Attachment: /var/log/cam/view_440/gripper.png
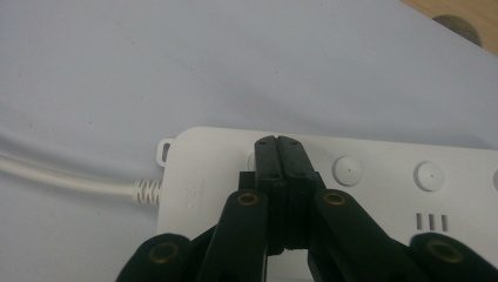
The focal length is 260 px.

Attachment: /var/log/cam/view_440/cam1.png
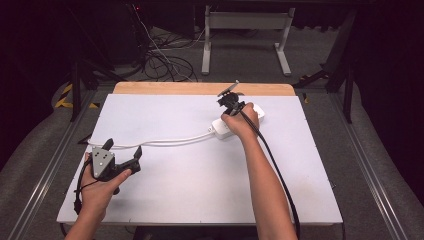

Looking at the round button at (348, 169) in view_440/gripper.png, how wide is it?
1.5 cm.

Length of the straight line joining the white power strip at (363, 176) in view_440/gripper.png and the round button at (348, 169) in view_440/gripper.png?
0.9 cm.

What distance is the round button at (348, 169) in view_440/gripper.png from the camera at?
12.8 cm.

